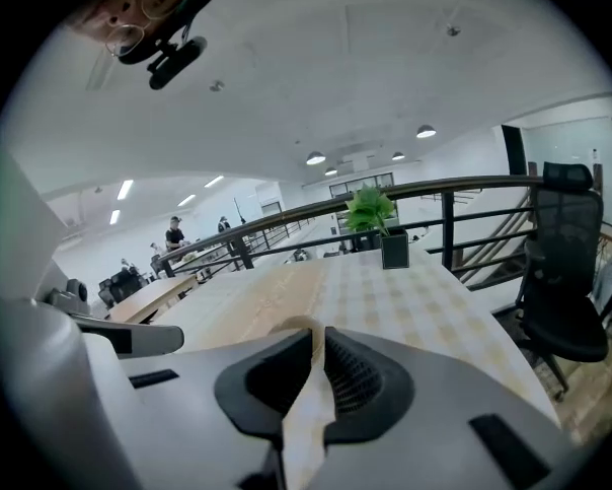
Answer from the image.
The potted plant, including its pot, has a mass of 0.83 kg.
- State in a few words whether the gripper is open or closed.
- Slightly open
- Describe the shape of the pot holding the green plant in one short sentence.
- The pot is square-sided and box-like.
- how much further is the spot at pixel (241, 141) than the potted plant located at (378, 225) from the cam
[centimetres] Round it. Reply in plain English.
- Just about 244 cm.
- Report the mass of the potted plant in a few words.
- 0.83 kg
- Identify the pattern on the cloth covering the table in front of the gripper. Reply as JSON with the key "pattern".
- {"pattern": "checkered"}
